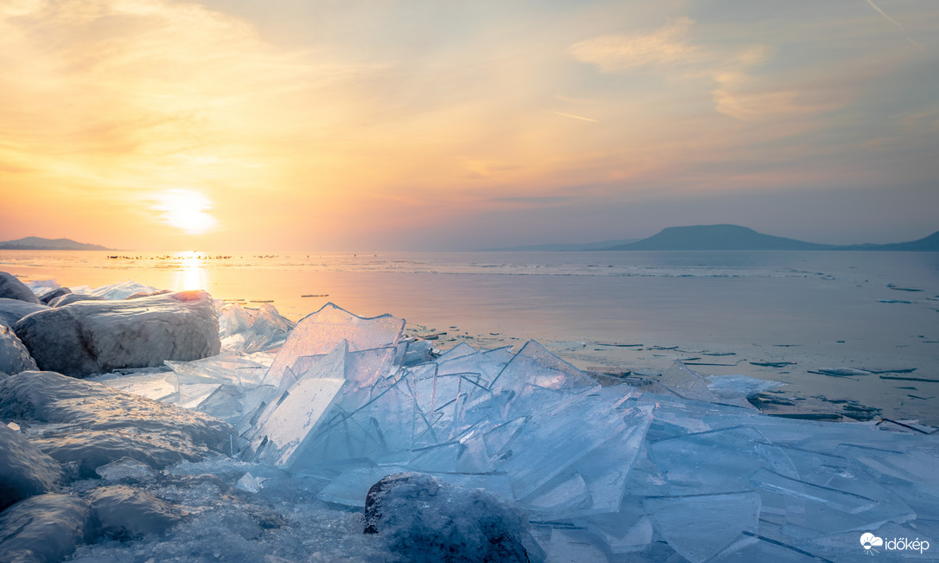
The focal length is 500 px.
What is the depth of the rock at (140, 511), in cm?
159.8
